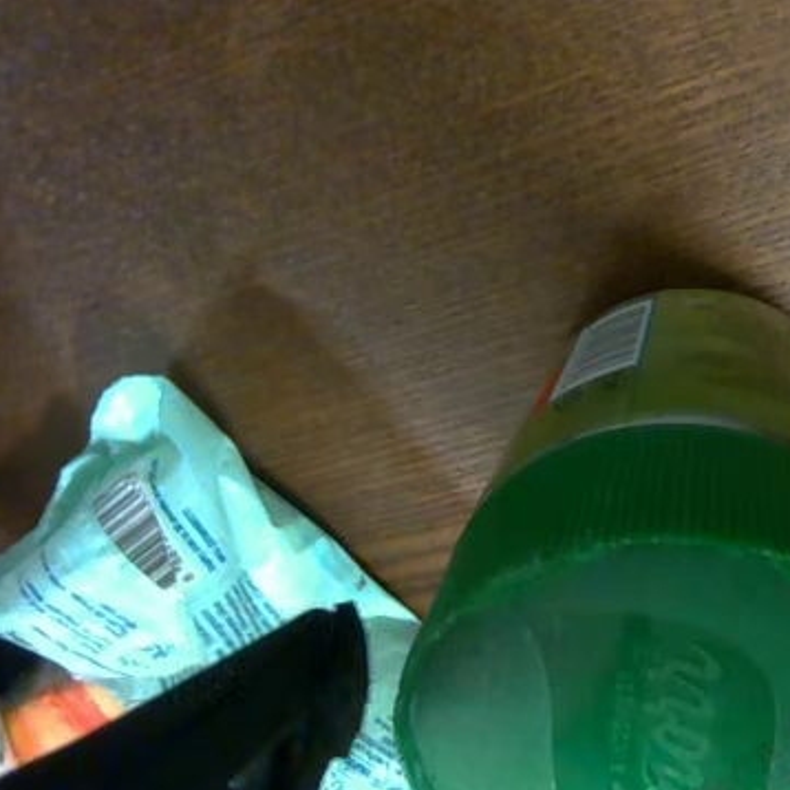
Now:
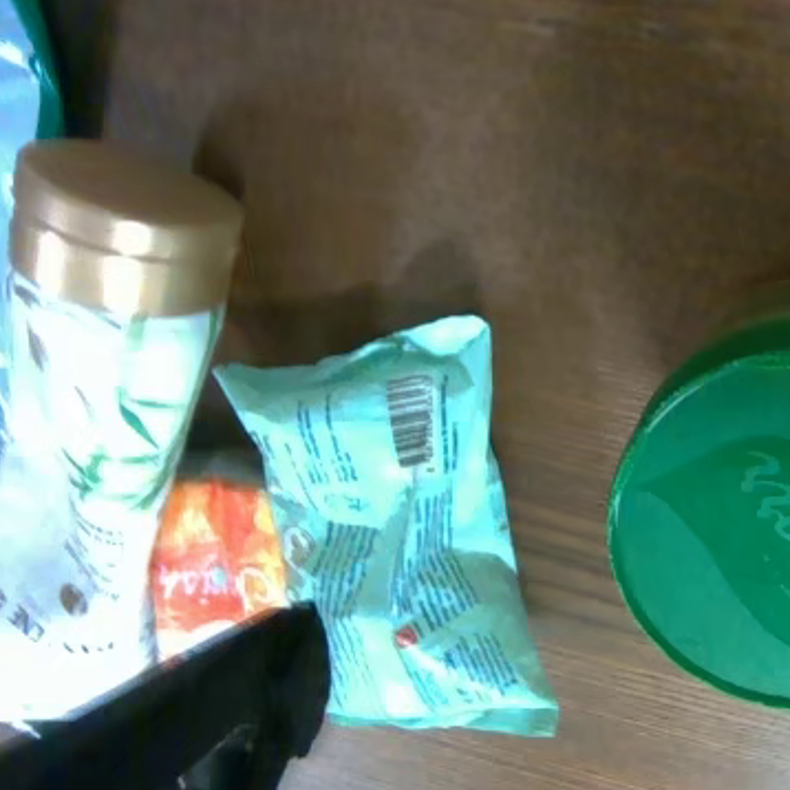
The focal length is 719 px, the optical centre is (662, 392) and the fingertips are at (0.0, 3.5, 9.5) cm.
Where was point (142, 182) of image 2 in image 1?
out of view
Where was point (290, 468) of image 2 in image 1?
[61, 651]
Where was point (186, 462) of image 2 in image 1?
[12, 685]
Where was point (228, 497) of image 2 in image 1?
[65, 701]
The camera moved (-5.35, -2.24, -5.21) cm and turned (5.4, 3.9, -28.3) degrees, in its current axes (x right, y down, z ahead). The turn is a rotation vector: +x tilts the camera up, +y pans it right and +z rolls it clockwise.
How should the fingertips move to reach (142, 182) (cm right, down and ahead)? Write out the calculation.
Same point in image 1: out of view, so can't triangulate
Estimated depth: about 18.4 cm
Right of the camera: about -13.5 cm
Down from the camera: about -5.5 cm
Offset = (right, down, depth) - fingertips = (-13.5, -5.5, 18.4) - (0.0, 3.5, 9.5) = (-13.5, -9.0, 8.9) cm
Would the fingertips close on that exact spot? no
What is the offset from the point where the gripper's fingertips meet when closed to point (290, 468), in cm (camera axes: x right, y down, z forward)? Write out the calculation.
Same point in image 1: (61, 651)
Lens distortion: small
With the camera's turn undone = (61, 651) rotated by (-5.4, -3.9, 28.3) degrees = (-113, 385)
Disparity in x = -113 - 290 = -403 px
Pixels from centre = -113 - 662 = -775 px
Depth = (focal length * move right - pixels from centre * move ahead) / disparity = (719 * (-5.35) - (-775) * (-5.21)) / (-403) = (-3846.65 - 4037.75) / (-403) = -7884.4 / (-403) = 19.6 cm
Right of the camera = (x - centre x) * depth / focal length = (290 - 662) * 19.6 / 719 = -10.1 cm
Down from the camera = (y - centre y) * depth / focal length = (468 - 392) * 19.6 / 719 = 2.1 cm
Offset = (right, down, depth) - fingertips = (-10.1, 2.1, 19.6) - (0.0, 3.5, 9.5) = (-10.1, -1.4, 10.1) cm
Would the fingertips close on that exact spot? no
